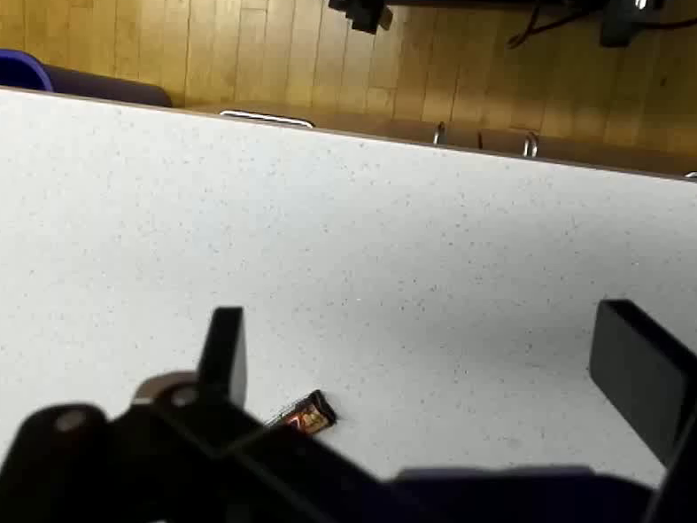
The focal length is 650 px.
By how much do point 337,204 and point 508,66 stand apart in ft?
3.101

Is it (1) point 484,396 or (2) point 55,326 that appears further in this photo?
(2) point 55,326

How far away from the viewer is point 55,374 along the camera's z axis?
24.59 inches

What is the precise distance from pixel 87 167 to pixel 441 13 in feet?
3.220

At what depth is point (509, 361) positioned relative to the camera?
0.537 metres

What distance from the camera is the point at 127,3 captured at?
1443mm

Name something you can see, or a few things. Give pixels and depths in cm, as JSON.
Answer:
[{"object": "packet", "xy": [313, 414], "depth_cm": 55.9}]

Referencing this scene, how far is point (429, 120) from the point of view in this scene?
1395 mm

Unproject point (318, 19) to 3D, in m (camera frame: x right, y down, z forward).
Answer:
(-0.067, -0.519, 1.384)

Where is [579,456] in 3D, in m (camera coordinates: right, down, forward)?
(0.188, 0.160, 0.548)

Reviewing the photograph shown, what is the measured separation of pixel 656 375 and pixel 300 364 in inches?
17.93

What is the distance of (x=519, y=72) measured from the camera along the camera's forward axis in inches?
52.80

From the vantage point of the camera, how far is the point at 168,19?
56.59 inches

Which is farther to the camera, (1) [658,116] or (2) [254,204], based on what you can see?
(1) [658,116]

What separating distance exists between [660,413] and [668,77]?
4.418 feet

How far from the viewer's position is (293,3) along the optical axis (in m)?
1.384

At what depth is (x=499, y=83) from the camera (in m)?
1.353

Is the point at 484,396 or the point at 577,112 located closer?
the point at 484,396
